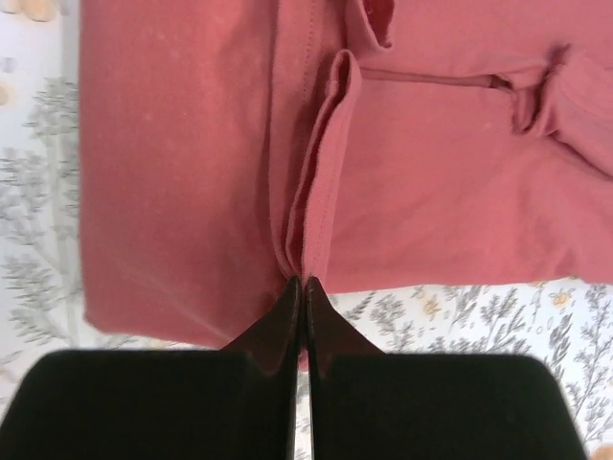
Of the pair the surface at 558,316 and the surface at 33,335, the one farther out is the surface at 558,316.
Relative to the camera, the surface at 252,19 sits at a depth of 6.2 inches.
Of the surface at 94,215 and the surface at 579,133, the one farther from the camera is the surface at 579,133.
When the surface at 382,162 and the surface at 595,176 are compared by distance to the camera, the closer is the surface at 382,162.
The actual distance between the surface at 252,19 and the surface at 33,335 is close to 7.3 inches.
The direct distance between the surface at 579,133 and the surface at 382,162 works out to 5.4 inches.
